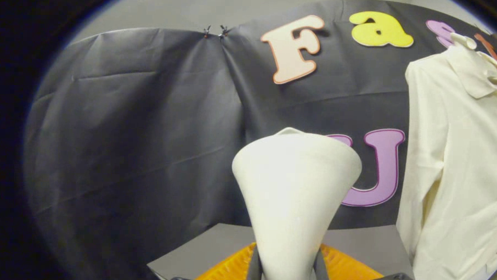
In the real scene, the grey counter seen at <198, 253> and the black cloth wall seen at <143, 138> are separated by 15.8 inches, point to point.
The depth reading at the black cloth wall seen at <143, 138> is 19.6 inches.
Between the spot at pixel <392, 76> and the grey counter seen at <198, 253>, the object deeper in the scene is the spot at pixel <392, 76>.
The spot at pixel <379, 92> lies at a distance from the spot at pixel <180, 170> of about 26.1 inches.
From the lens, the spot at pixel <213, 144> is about 23.5 inches away.
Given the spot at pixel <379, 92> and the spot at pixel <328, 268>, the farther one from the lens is the spot at pixel <379, 92>.
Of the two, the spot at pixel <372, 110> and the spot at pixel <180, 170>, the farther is the spot at pixel <180, 170>.
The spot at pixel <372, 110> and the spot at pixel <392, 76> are 6.1 inches apart.
